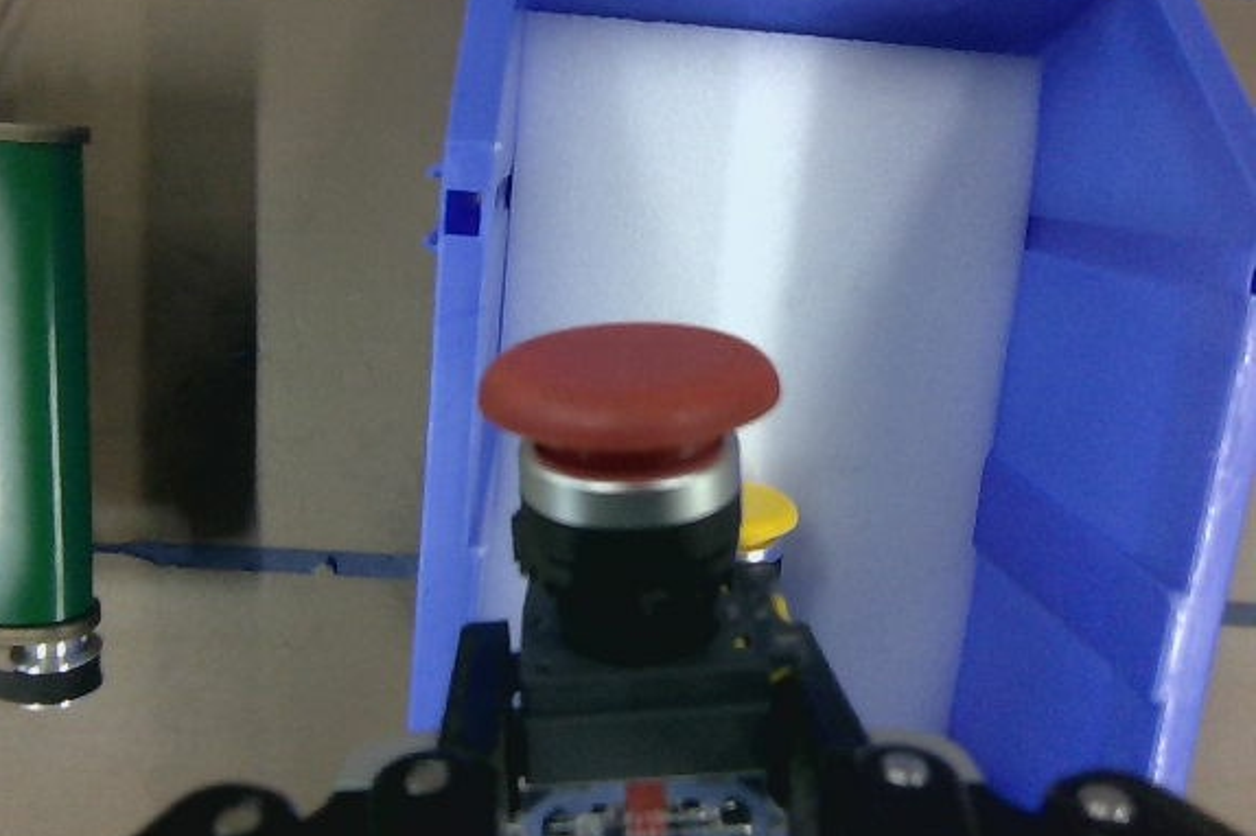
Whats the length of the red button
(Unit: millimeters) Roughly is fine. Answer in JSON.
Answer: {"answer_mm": 41}
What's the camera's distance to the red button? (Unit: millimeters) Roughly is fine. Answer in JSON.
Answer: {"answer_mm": 131}
